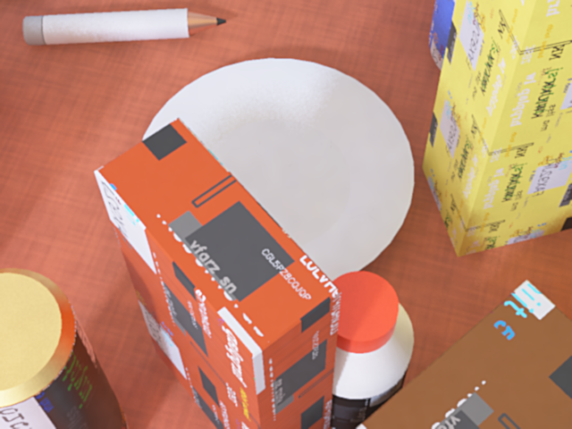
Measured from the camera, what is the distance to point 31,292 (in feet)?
1.151

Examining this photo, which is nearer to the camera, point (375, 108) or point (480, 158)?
point (480, 158)

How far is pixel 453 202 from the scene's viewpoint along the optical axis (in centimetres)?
48.9

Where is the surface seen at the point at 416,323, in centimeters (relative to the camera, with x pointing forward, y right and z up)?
(48.8, 6.4, -5.4)

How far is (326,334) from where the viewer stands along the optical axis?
1.101ft

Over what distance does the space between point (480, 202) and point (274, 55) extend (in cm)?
17.3

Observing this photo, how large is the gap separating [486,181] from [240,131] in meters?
0.155

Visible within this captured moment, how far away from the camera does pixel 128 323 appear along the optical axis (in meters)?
0.490

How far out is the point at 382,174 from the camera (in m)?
0.517

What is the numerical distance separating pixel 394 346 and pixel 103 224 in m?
0.192

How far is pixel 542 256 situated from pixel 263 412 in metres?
0.214

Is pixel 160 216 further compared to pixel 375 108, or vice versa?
pixel 375 108

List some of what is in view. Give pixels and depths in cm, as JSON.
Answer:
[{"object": "bottle", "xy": [368, 349], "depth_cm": 38.4}]

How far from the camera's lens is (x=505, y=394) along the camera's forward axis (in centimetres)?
39.2

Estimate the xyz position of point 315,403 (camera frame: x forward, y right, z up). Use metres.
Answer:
(0.390, 0.012, -0.075)

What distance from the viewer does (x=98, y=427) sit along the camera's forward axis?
40.1 cm

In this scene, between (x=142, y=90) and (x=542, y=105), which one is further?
(x=142, y=90)

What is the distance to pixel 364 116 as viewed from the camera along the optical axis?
53.4cm
